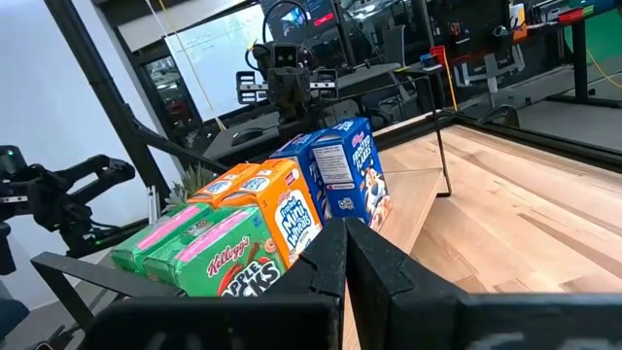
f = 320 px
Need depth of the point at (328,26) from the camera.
Approximately 1.13 m.
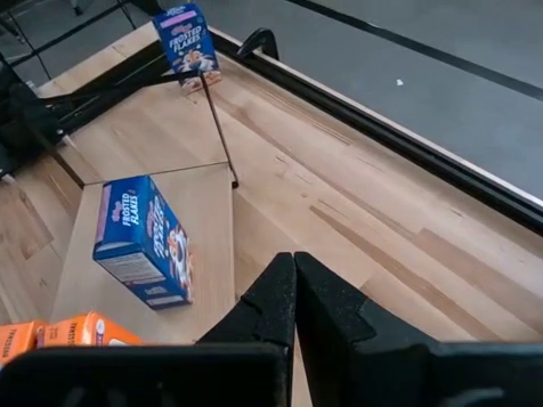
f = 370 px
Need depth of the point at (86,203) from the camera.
Approximately 0.47 m.
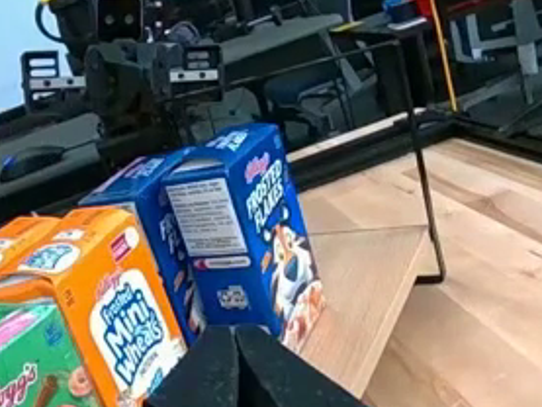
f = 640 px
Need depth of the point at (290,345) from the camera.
Approximately 0.36 m.
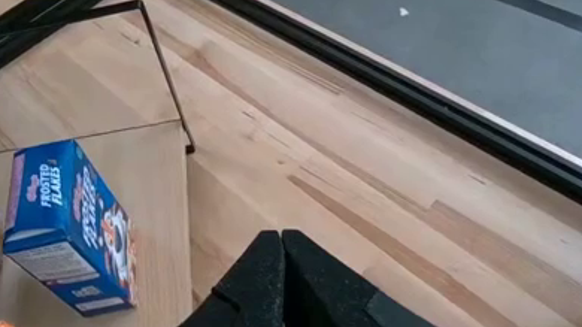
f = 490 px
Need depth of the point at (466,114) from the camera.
Approximately 0.49 m.
